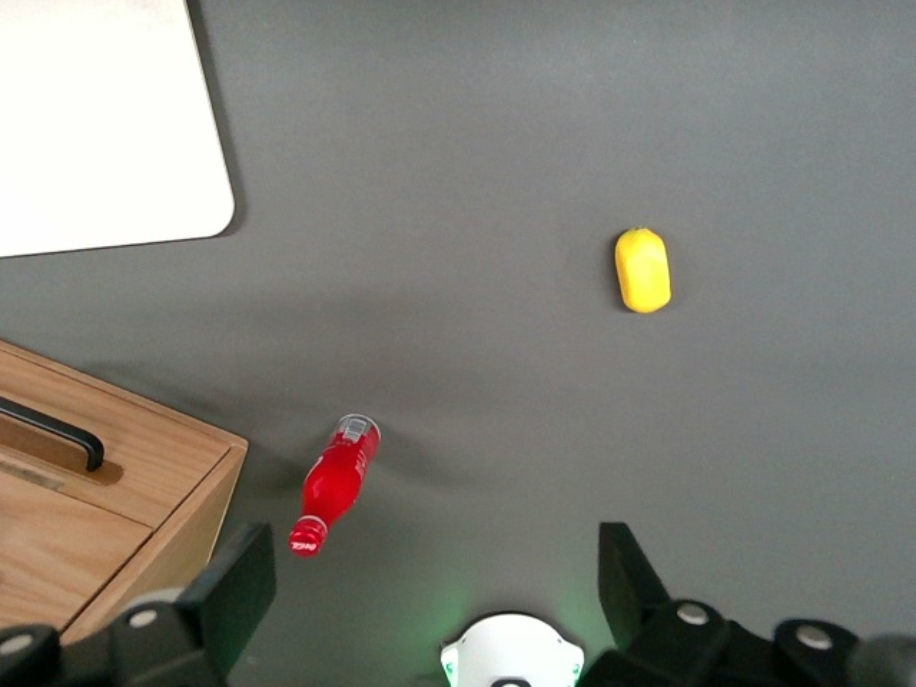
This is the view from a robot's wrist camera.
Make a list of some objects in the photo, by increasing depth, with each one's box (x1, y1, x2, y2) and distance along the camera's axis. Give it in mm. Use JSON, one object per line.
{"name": "wooden drawer cabinet", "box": [0, 342, 248, 641], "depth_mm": 437}
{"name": "yellow object", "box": [615, 228, 671, 313], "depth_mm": 501}
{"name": "red soda bottle", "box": [289, 414, 381, 557], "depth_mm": 514}
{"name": "white rectangular board", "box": [0, 0, 235, 256], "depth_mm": 525}

